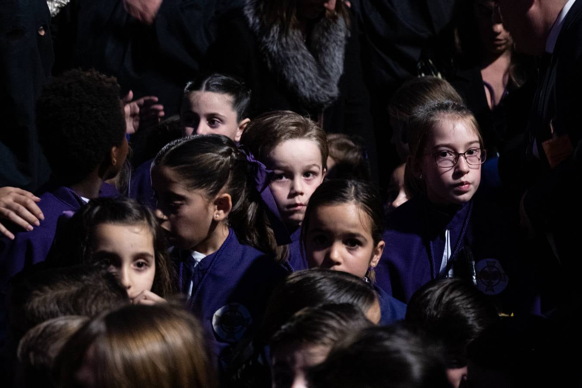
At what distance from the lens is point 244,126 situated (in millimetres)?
7980

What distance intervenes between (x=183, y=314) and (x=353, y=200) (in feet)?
8.03

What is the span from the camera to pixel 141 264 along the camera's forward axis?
517 centimetres

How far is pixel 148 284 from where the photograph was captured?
5.09m

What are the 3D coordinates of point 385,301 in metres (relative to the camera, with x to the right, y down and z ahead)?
(0.33, 0.38, 5.39)

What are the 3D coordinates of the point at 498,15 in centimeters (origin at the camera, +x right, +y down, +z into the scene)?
(112, -97, 837)

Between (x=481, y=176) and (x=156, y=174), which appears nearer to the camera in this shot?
(x=156, y=174)

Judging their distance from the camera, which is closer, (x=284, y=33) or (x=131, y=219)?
(x=131, y=219)

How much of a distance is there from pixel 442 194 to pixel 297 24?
2.32m

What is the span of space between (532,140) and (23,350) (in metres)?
2.54

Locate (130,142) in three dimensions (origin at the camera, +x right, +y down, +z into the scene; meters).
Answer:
(-0.90, -0.29, 8.70)

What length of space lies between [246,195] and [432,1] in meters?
3.16

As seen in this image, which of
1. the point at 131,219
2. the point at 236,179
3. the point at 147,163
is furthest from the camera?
the point at 147,163

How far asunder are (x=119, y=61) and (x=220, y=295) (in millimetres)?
3307

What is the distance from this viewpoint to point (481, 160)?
6.53m

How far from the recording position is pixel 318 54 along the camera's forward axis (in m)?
8.63

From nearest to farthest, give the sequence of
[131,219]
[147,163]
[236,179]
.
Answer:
[131,219] < [236,179] < [147,163]

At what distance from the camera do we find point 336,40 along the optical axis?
8664 mm

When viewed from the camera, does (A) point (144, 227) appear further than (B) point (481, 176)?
No

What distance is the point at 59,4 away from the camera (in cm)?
978

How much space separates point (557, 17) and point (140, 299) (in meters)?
1.78

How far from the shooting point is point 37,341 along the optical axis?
3.64 metres

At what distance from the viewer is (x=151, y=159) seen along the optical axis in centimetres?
797
